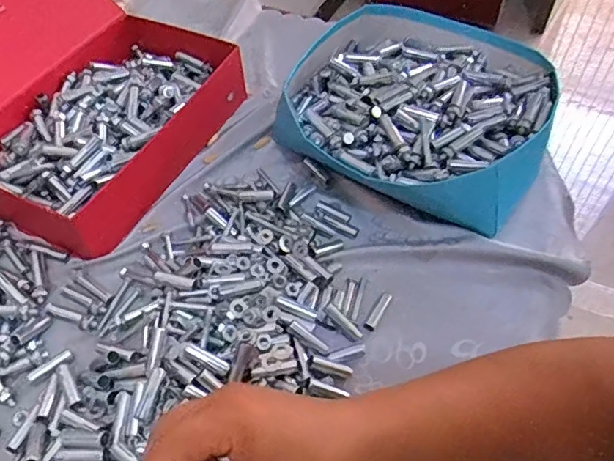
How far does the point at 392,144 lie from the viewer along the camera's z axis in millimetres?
524

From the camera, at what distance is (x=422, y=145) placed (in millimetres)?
516

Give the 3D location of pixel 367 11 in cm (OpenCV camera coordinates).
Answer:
(7.6, -27.6, 65.9)

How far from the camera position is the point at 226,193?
572mm

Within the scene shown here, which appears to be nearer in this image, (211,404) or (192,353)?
(211,404)

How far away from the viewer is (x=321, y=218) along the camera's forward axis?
0.560 metres

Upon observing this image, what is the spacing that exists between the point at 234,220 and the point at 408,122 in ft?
0.674

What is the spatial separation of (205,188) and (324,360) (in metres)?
0.242

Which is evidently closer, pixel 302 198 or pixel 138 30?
pixel 302 198

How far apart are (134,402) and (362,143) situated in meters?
0.313

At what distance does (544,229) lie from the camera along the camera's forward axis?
22.04 inches

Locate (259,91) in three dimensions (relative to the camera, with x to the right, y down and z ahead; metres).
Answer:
(-0.065, -0.188, 0.706)

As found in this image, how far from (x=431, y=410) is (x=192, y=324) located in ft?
0.722

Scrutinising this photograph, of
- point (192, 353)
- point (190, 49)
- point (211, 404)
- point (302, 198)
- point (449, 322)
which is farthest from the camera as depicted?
point (190, 49)

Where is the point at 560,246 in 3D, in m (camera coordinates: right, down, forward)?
(0.265, 0.017, 0.555)

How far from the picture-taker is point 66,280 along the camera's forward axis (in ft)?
1.708

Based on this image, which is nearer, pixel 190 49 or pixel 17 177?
pixel 17 177

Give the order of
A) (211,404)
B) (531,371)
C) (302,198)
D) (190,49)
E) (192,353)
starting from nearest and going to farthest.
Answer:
(211,404), (531,371), (192,353), (302,198), (190,49)

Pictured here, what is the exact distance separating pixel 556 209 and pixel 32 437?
543 mm

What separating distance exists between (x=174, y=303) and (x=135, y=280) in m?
0.064

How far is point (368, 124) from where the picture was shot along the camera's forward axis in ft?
1.776

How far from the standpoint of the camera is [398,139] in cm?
53.0

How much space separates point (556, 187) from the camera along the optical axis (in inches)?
23.74
